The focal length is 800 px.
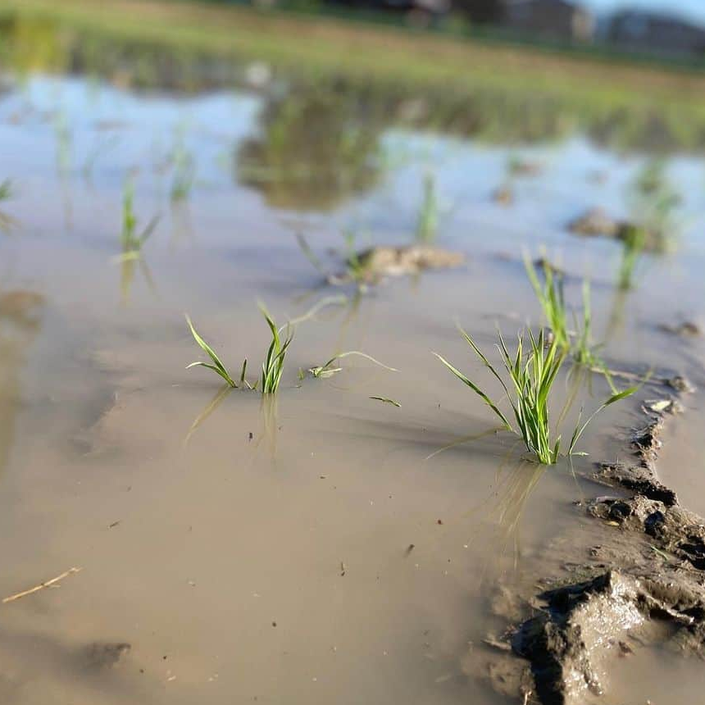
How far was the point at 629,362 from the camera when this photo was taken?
1.86m

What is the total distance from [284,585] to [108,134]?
3.73 meters

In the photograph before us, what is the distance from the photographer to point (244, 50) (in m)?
13.4

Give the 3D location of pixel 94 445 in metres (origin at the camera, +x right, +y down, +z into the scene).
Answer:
(-0.42, 0.15, 1.28)

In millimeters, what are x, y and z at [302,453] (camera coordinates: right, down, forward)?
(-82, 165, 1302)

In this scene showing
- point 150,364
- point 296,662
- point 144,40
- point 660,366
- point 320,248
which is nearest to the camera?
point 296,662

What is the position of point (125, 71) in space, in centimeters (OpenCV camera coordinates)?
(-211, -262, 743)

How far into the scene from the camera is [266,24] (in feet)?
66.6

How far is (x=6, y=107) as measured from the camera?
14.6ft

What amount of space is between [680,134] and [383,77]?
421 cm

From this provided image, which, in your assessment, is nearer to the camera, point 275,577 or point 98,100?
point 275,577

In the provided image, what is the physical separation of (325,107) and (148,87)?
1469 mm

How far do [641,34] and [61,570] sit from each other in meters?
39.2

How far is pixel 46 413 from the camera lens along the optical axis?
54.4 inches

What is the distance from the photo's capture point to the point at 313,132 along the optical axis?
16.9 ft

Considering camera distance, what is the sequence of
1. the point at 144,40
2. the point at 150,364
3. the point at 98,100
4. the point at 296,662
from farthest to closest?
the point at 144,40
the point at 98,100
the point at 150,364
the point at 296,662

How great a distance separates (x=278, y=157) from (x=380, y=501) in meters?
3.22

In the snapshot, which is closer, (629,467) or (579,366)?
(629,467)

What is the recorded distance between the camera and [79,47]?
9116mm

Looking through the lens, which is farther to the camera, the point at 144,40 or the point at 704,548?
the point at 144,40

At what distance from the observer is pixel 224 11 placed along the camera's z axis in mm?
21485

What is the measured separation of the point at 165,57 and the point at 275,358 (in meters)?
9.22

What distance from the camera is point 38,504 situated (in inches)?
44.9
